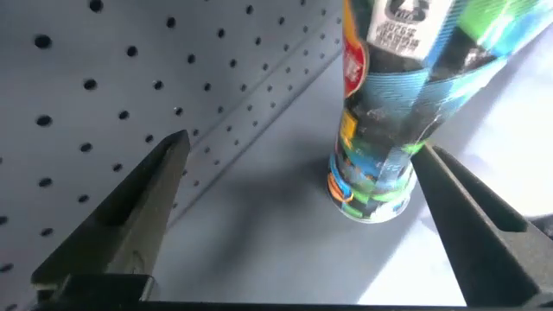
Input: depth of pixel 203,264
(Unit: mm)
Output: 230 millimeters
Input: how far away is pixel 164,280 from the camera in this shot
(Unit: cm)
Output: 22.7 centimeters
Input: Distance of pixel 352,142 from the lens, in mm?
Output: 149 millimeters
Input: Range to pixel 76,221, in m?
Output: 0.171 meters
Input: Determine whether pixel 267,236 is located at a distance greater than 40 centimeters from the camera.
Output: No
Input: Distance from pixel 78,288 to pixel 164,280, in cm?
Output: 18.7 centimeters
